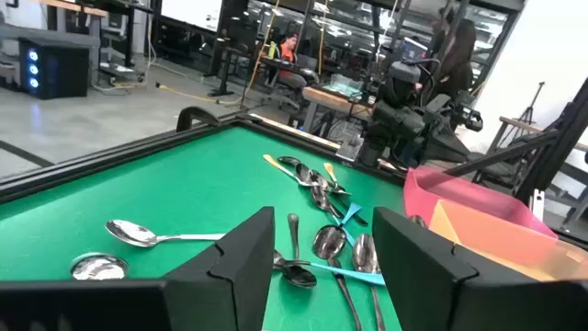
Prompt: Which one's nearer, the point at (98, 235) or the point at (163, 115)?
(A) the point at (163, 115) (B) the point at (98, 235)
Response: B

Prompt: Which one's nearer, the point at (149, 39) or the point at (79, 176)?
(A) the point at (149, 39) (B) the point at (79, 176)
Response: B

Prompt: Which one's nearer, the point at (245, 213) or the point at (345, 298)?
(A) the point at (345, 298) (B) the point at (245, 213)
Response: A

Prompt: How far off is the point at (572, 260) from whoever took this picture?
(A) 480 mm (B) 3611 mm (C) 1842 mm (D) 940 mm
Response: A

